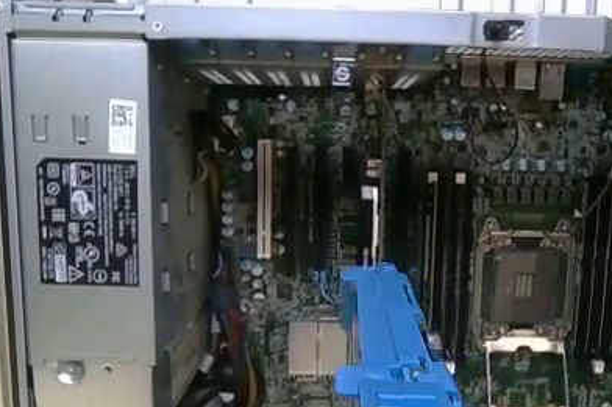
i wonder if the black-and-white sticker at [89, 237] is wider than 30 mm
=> Yes
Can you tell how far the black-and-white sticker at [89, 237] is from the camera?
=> 31.6 cm, roughly.
